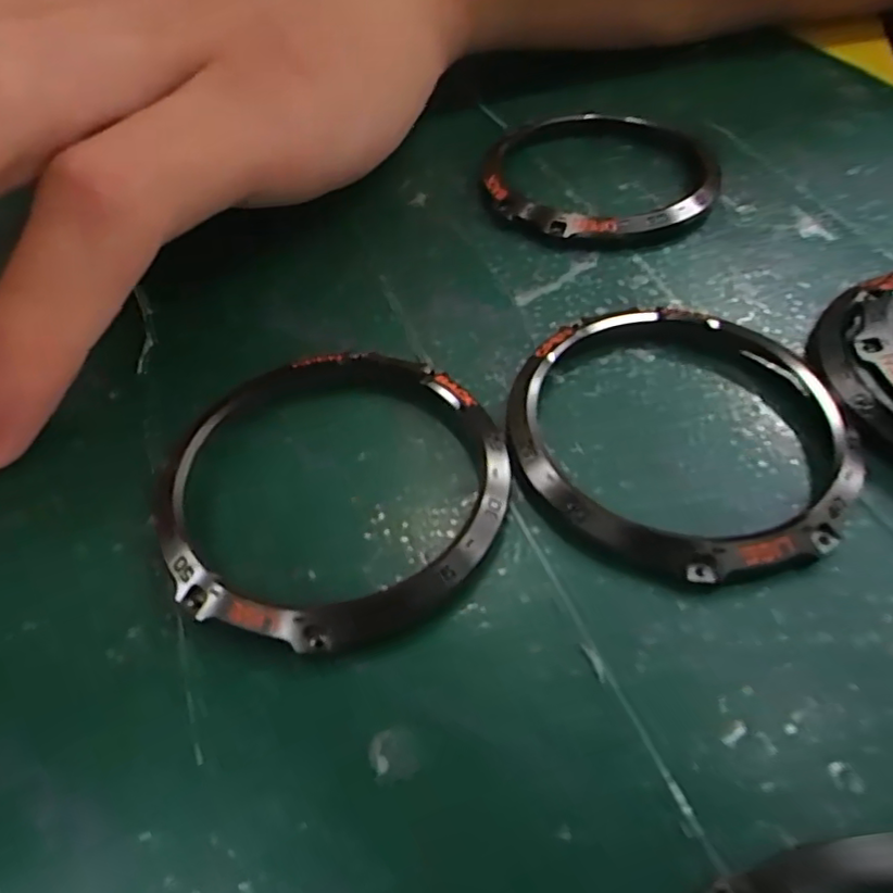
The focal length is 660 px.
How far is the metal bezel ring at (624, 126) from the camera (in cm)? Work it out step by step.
Edge pixels: (480, 177), (720, 177)
Physical span ≈ 4.9 cm
Span in pixels = 720 - 480 = 240 px
Distance from the camera = focal length × physical span / span in pixels = 660 × 4.9 / 240 = 13.5 cm
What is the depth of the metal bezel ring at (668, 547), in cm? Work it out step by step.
Edge pixels: (508, 446), (859, 446)
Physical span ≈ 4.9 cm
Span in pixels = 859 - 508 = 351 px
Distance from the camera = focal length × physical span / span in pixels = 660 × 4.9 / 351 = 9.2 cm
